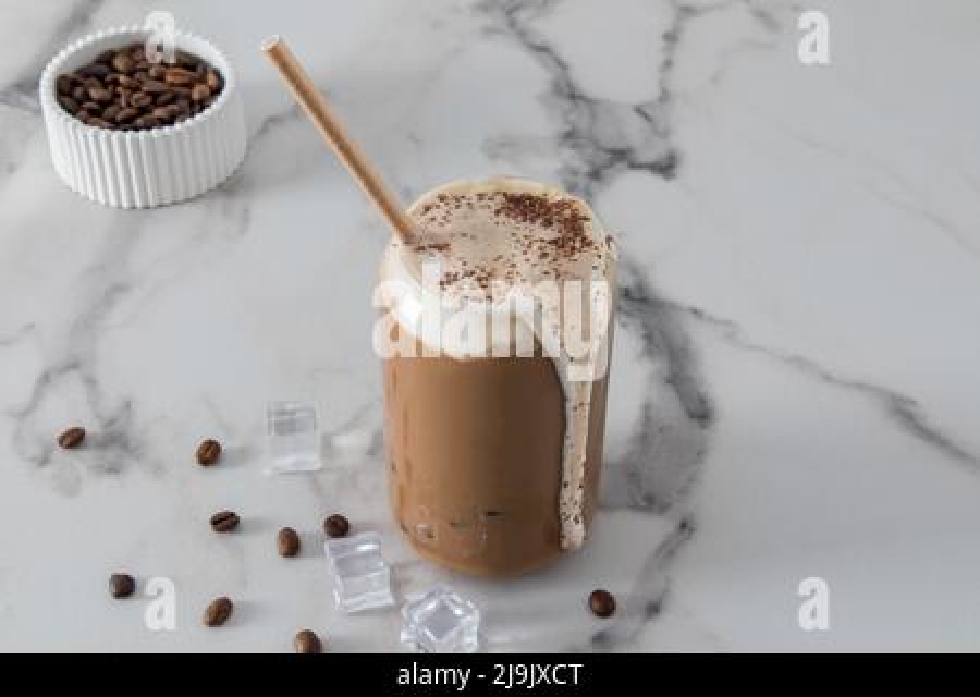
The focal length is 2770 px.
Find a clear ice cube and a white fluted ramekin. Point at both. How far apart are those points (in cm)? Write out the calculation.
Clear ice cube: at (360, 573), depth ≈ 89.8 cm
White fluted ramekin: at (144, 151), depth ≈ 101.3 cm
Difference in the image plane ≈ 16.8 cm
Depth difference = 101.3 - 89.8 = 11.5 cm
Distance = √(difference in the image plane² + depth difference²) = √(16.8² + 11.5²) = 20.4 cm
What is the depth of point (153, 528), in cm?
91.5
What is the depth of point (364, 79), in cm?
108.6
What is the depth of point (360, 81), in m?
1.08
